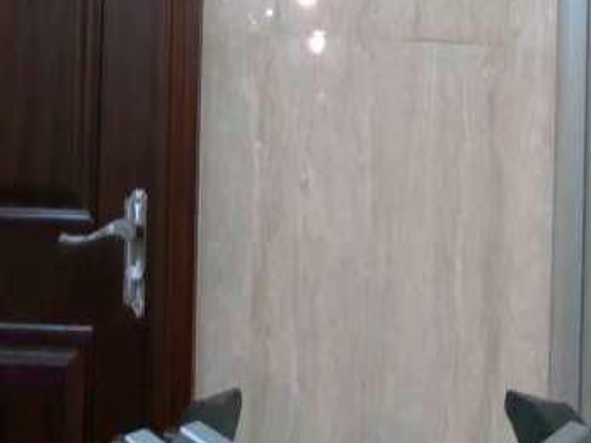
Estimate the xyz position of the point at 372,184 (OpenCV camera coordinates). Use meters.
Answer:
(0.110, -0.038, 0.769)

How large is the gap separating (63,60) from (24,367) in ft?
1.222

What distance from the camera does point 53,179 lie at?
35.61 inches

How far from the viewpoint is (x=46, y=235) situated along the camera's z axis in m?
0.905

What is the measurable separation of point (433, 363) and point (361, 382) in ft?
0.341

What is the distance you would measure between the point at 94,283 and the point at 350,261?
41.8cm

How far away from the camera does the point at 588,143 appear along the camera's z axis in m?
0.711

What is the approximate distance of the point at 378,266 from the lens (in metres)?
0.767

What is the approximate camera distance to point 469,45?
0.762m

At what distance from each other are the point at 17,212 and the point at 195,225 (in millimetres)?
332

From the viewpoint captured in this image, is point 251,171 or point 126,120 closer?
point 251,171

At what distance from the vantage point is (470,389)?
0.755 metres

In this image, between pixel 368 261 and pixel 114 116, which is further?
pixel 114 116

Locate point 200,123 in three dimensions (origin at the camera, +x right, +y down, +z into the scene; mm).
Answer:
(-133, -103, 787)

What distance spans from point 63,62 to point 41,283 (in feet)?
0.877

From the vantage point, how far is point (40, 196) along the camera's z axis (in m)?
0.906

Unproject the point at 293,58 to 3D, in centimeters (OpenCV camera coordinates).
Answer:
(-0.1, -17.3, 78.0)

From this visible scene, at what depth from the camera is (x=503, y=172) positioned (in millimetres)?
756

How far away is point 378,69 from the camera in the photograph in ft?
2.529

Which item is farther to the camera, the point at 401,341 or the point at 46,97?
the point at 46,97

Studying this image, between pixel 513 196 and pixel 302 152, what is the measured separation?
0.306 m
